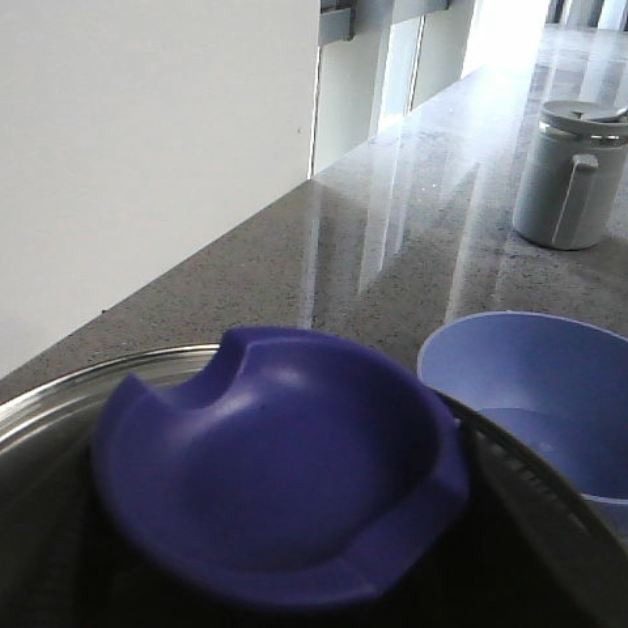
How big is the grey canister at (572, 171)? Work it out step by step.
Real size ≈ 13.7 cm
Opposite edges: (552, 246), (592, 104)
Size in the image = √((592 − 552)² + (246 − 104)²) = 148 px
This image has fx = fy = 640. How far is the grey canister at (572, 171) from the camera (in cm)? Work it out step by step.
Distance = focal length × real size / size in the image = 640 × 13.7 / 148 = 59.2 cm
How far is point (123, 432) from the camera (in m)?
0.094
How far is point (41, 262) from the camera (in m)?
0.408
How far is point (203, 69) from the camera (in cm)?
50.1
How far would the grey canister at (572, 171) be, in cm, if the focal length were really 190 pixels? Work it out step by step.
Distance = focal length × real size / size in the image = 190 × 13.7 / 148 = 17.6 cm
